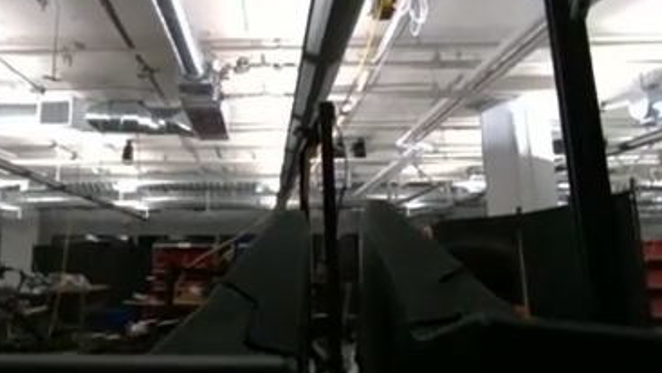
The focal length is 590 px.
front-most of the point at (363, 188), the point at (26, 128) = the point at (26, 128)
front-most of the point at (27, 69), the point at (246, 164) = the point at (27, 69)
front-most of the point at (412, 310), the point at (195, 119) = the point at (412, 310)
depth to the point at (101, 53) = 439cm
the point at (412, 310) → the point at (27, 69) length = 524cm
Euclidean the point at (101, 53)–the point at (363, 188) = 283cm
